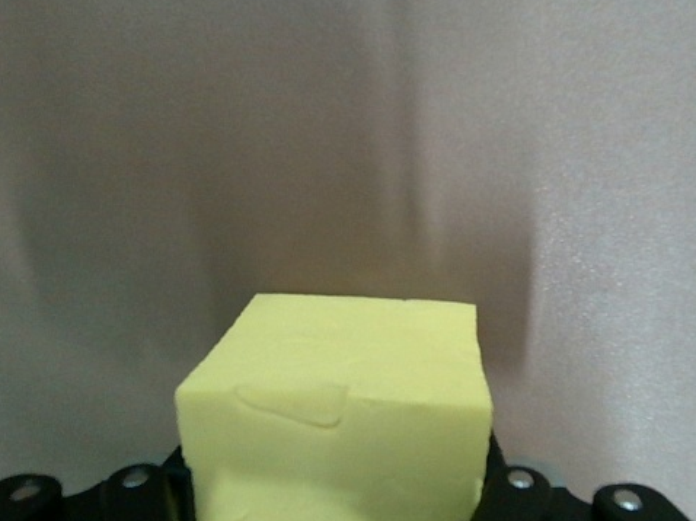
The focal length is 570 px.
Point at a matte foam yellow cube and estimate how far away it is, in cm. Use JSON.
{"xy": [334, 419], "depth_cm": 10.7}
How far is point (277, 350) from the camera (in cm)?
12.4
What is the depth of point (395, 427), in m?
0.106
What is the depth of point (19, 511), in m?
0.101
